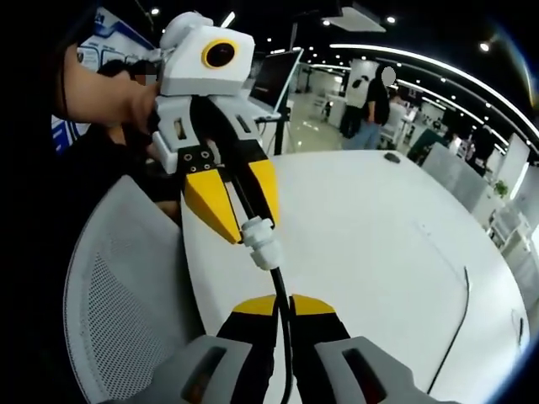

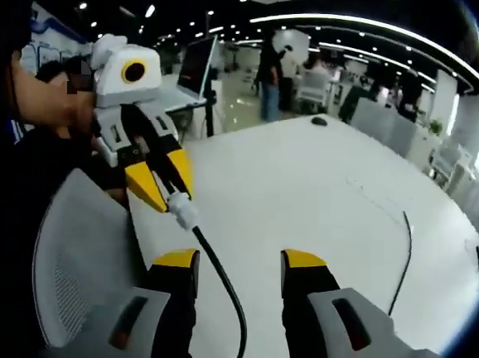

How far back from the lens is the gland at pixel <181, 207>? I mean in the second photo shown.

approximately 130 mm

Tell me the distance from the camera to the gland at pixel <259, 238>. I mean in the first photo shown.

approximately 103 mm

